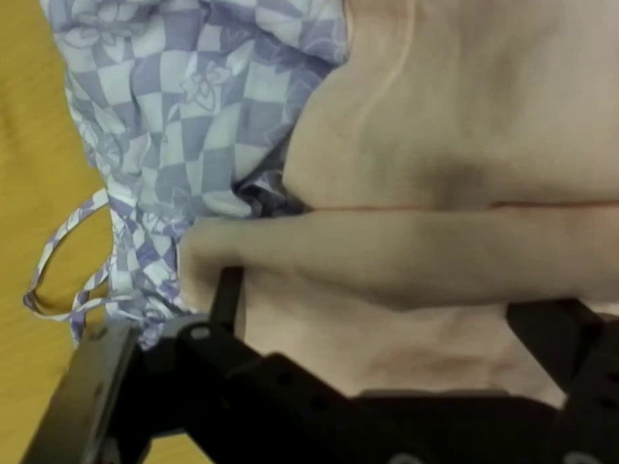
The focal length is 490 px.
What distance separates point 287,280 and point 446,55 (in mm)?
79

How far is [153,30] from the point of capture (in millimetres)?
167

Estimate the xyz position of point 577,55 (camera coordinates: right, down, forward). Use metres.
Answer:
(0.066, -0.044, 0.124)

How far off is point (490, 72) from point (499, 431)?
9.0cm

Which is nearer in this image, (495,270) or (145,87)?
(495,270)

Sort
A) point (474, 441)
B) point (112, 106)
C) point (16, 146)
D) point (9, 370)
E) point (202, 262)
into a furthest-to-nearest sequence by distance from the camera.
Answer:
1. point (9, 370)
2. point (16, 146)
3. point (112, 106)
4. point (202, 262)
5. point (474, 441)

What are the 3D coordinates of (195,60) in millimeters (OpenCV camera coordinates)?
(-39, -59, 166)

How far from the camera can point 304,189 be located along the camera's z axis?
0.15 metres

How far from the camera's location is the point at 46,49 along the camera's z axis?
0.24m

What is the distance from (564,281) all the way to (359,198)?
5.9 cm

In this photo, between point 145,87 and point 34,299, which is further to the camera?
point 34,299

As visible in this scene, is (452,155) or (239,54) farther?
(239,54)

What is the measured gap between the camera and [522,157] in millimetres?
128

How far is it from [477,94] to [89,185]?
0.668 ft

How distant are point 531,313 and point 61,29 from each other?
0.18 meters

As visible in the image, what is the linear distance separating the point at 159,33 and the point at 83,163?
0.11 meters

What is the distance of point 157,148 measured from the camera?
0.18 m

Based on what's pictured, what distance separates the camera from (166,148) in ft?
0.58

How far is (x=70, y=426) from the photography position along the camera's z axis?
0.263 feet

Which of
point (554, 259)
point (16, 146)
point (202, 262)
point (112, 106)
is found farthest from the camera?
point (16, 146)

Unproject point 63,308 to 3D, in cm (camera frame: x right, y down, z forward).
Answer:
(-14.0, 4.3, 27.4)

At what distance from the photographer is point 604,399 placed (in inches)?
3.29

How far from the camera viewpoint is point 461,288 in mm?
138
